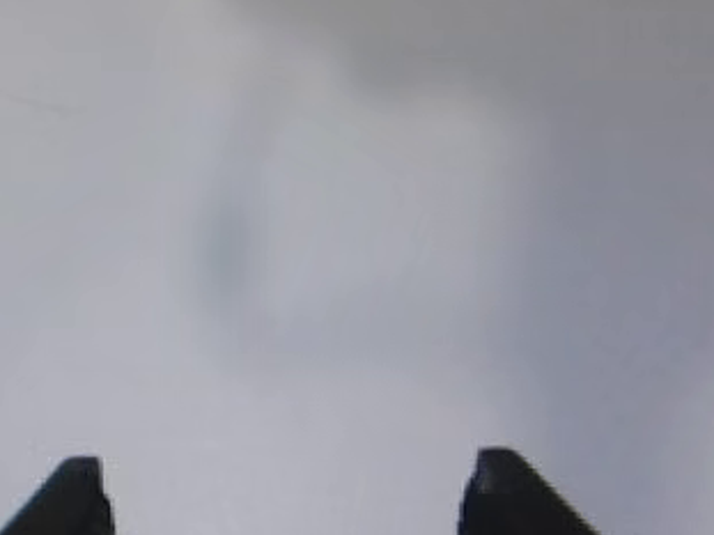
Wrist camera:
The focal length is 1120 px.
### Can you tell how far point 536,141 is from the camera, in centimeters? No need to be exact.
From the lens, point 536,141 is about 34 centimeters away.

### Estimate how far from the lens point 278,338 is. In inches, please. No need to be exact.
The z-distance from the camera to point 278,338 is 14 inches.

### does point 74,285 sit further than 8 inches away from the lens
yes

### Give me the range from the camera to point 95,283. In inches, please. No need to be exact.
The depth of point 95,283 is 14 inches.

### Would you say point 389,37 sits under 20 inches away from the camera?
yes

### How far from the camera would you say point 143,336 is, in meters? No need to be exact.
The z-distance from the camera to point 143,336 is 0.35 meters.

